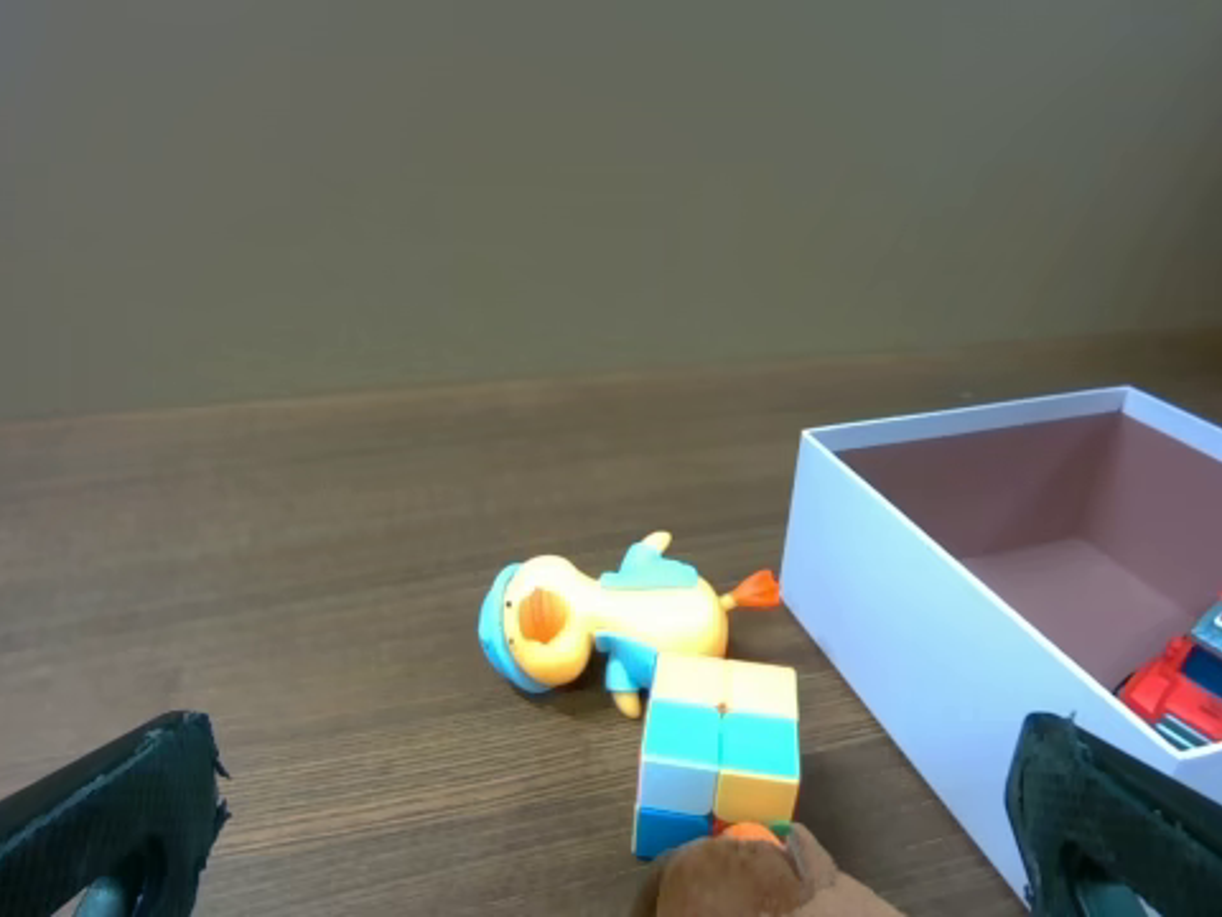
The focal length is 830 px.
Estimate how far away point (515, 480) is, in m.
0.500
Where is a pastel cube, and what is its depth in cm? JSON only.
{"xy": [681, 724], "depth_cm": 26.6}
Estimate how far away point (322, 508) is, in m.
0.466
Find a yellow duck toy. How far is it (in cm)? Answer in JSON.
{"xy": [635, 612], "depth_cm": 32.7}
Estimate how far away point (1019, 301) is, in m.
0.720
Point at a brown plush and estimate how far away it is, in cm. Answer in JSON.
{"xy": [726, 877], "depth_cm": 20.7}
